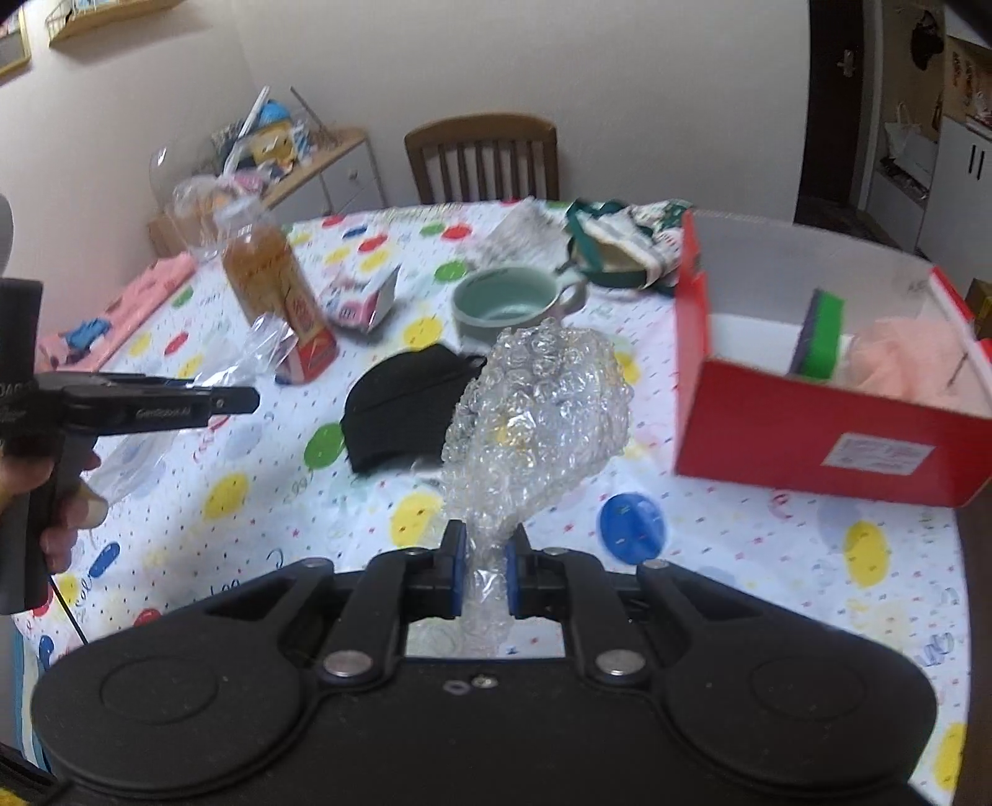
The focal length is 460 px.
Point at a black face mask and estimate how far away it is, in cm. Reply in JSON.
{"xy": [403, 409], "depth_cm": 33.6}
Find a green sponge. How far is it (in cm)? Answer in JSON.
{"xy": [821, 335], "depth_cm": 27.3}
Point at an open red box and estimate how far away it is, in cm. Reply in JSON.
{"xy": [824, 421], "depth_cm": 21.3}
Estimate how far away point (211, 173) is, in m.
0.857
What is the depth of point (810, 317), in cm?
29.3
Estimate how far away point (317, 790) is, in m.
0.033
